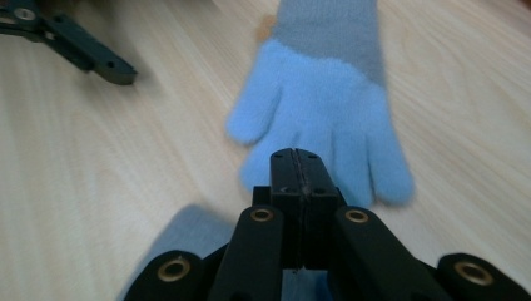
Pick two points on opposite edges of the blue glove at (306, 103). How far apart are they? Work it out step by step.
Real size ≈ 7.4 cm
Opposite edges: (236, 103), (387, 103)
Size in the image = 387 - 236 = 151 px
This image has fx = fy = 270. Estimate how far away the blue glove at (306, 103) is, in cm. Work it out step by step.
Depth = focal length · real size / size in the image = 270 · 7.4 / 151 = 13.2 cm
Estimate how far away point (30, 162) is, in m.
0.14
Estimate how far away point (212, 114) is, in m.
0.14
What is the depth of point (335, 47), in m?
0.14
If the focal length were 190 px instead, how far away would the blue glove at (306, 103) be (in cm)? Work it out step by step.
Depth = focal length · real size / size in the image = 190 · 7.4 / 151 = 9.3 cm
